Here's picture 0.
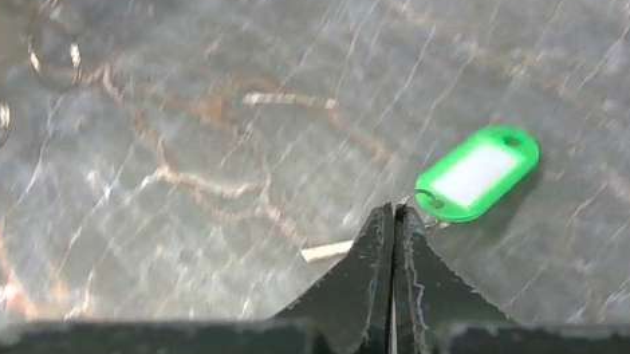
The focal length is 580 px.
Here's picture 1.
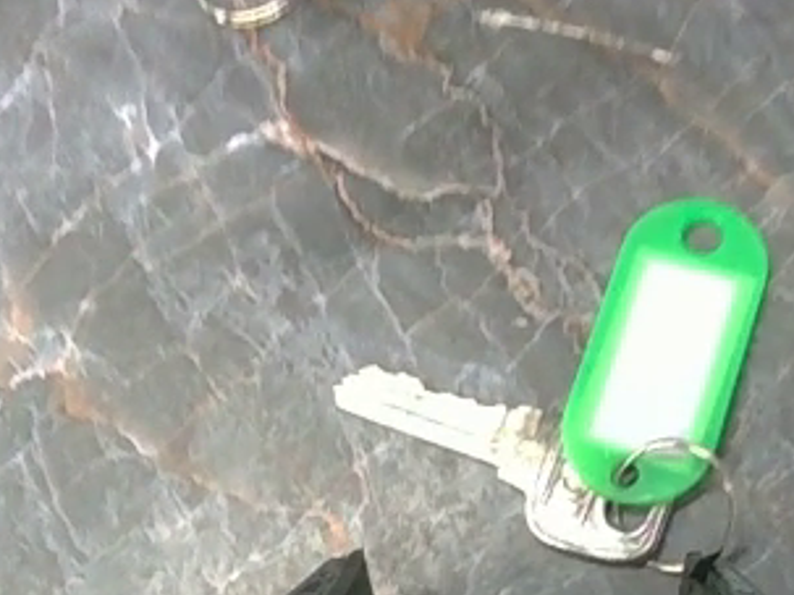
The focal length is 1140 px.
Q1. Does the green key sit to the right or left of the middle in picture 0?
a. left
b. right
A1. b

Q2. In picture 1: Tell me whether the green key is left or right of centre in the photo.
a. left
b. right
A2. b

